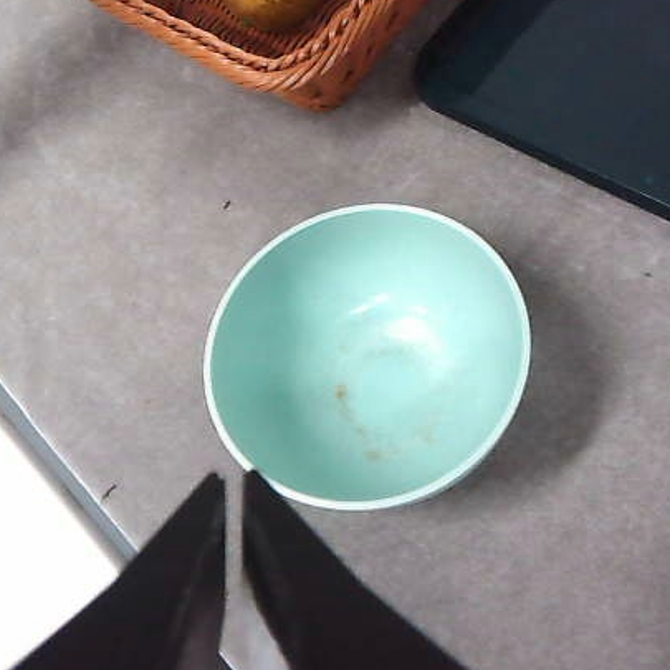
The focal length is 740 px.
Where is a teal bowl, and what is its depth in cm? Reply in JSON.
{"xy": [369, 339], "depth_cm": 32.9}
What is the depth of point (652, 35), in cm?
33.2
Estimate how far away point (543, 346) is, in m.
0.302
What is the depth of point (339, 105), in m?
0.390
